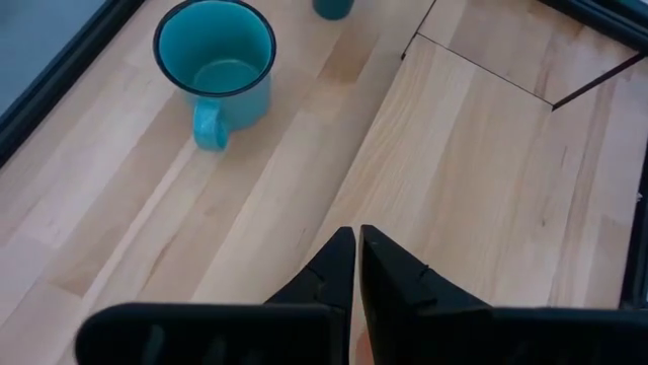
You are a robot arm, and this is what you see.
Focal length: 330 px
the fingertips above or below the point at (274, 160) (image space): Below.
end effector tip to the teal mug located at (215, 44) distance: 35 centimeters.
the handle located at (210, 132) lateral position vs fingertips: 12 centimeters to the left.
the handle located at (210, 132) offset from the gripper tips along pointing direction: 22 centimeters.
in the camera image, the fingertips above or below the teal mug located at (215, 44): Below.
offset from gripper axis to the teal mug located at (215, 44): 14 centimeters to the left; 8 centimeters up.
